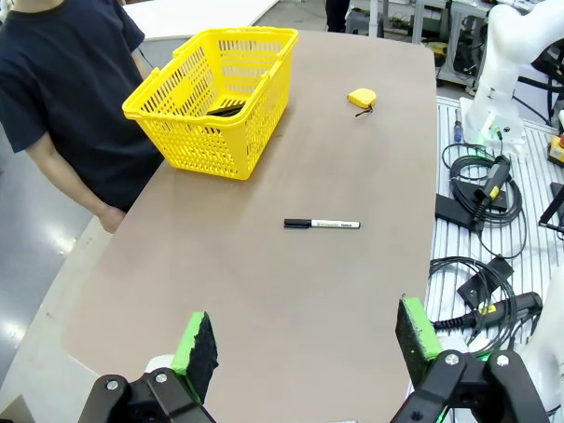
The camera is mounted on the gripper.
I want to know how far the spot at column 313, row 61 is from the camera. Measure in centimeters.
About 95 cm.
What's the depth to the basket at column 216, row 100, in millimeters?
About 845 mm.
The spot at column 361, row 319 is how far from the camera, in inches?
About 20 in.
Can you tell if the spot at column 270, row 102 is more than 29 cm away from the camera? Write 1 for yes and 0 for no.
1
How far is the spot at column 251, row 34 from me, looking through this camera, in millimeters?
About 707 mm.
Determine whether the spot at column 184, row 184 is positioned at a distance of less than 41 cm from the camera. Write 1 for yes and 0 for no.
0
